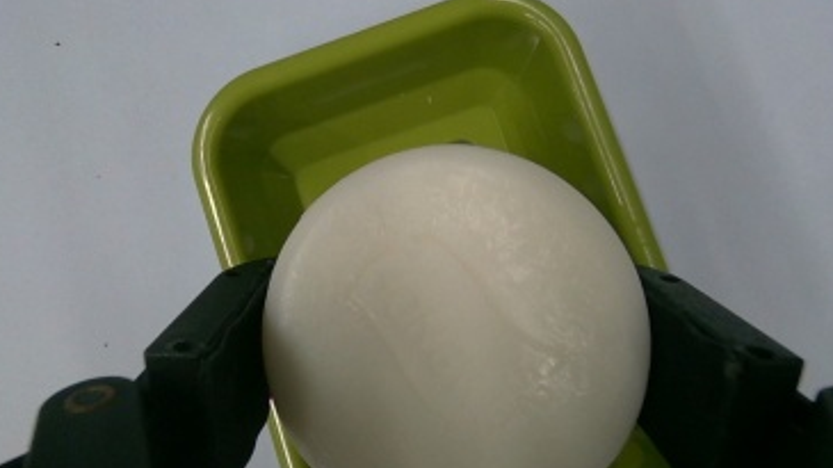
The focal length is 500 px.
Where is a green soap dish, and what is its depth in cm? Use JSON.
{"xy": [466, 74], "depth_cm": 12.4}
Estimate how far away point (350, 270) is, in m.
0.075
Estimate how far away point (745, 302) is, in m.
0.133
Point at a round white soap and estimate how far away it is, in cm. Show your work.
Location: (457, 327)
Endpoints: (265, 331), (646, 340)
Size in pixels = sqrt((646 - 265)^2 + (340 - 331)^2) = 381 px
True size: about 5.9 cm
Depth = focal length * true size / size in pixels = 500 * 5.9 / 381 = 7.7 cm
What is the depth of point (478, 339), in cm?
7.2
